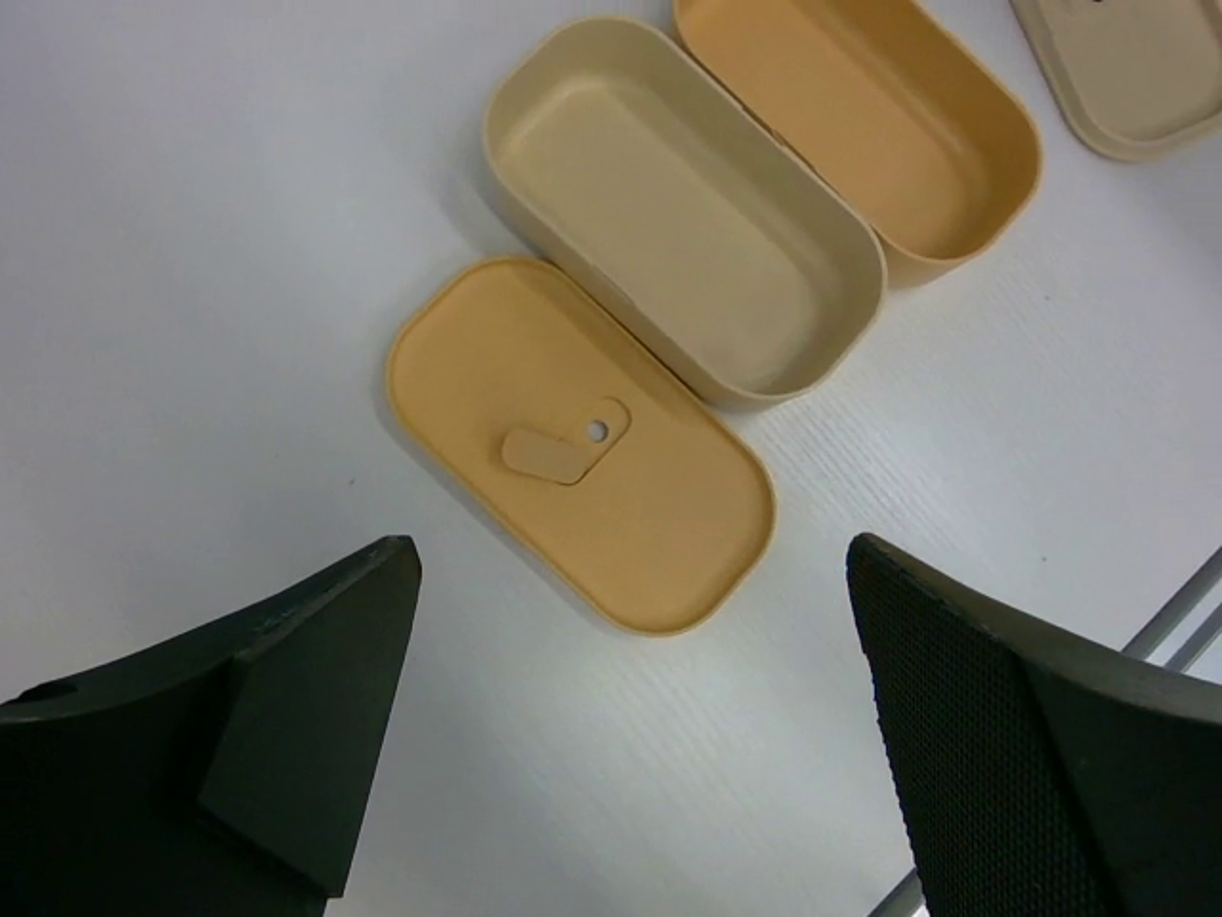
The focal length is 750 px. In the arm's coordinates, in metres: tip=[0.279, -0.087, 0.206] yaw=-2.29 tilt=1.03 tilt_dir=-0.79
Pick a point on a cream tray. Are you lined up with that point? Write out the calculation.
Cream tray: pixel (688, 239)
Spot straight below the gripper: (582, 568)
Error right in the picture ≈ 0.050 m
Error up in the picture ≈ 0.155 m
Picture right, in the arm's axes = (cos(yaw), sin(yaw)) = (cos(-2.29), sin(-2.29)) = (-0.659, -0.752)
Picture up, in the arm's axes = (-sin(yaw), cos(yaw)) = (0.752, -0.659)
Move = error right × picture right + error up × picture up = 0.050 × (-0.659, -0.752) + 0.155 × (0.752, -0.659) = (0.084, -0.140) m
Target = tip + move = (0.279, -0.087) + (0.084, -0.140) = (0.363, -0.227) m
Length of the move = √(0.084² + (-0.140)²) = 0.163 m
Lined up (within 0.02 m)? 0.163 ≥ 0.02, so no
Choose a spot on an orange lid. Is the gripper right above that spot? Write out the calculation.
Orange lid: pixel (573, 449)
Spot straight below the gripper: (582, 568)
Error right in the picture ≈ -0.005 m
Error up in the picture ≈ 0.051 m
Picture right, in the arm's axes = (cos(yaw), sin(yaw)) = (cos(-2.29), sin(-2.29)) = (-0.659, -0.752)
Picture up, in the arm's axes = (-sin(yaw), cos(yaw)) = (0.752, -0.659)
Move = error right × picture right + error up × picture up = -0.005 × (-0.659, -0.752) + 0.051 × (0.752, -0.659) = (0.042, -0.030) m
Target = tip + move = (0.279, -0.087) + (0.042, -0.030) = (0.321, -0.117) m
Length of the move = √(0.042² + (-0.030)²) = 0.052 m
Lined up (within 0.02 m)? 0.052 ≥ 0.02, so no
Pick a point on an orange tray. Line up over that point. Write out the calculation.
Orange tray: pixel (860, 115)
Spot straight below the gripper: (582, 568)
Error right in the picture ≈ 0.140 m
Error up in the picture ≈ 0.227 m
Picture right, in the arm's axes = (cos(yaw), sin(yaw)) = (cos(-2.29), sin(-2.29)) = (-0.659, -0.752)
Picture up, in the arm's axes = (-sin(yaw), cos(yaw)) = (0.752, -0.659)
Move = error right × picture right + error up × picture up = 0.140 × (-0.659, -0.752) + 0.227 × (0.752, -0.659) = (0.078, -0.255) m
Target = tip + move = (0.279, -0.087) + (0.078, -0.255) = (0.357, -0.342) m
Length of the move = √(0.078² + (-0.255)²) = 0.267 m
Lined up already (within 0.02 m)? 0.267 ≥ 0.02, so no
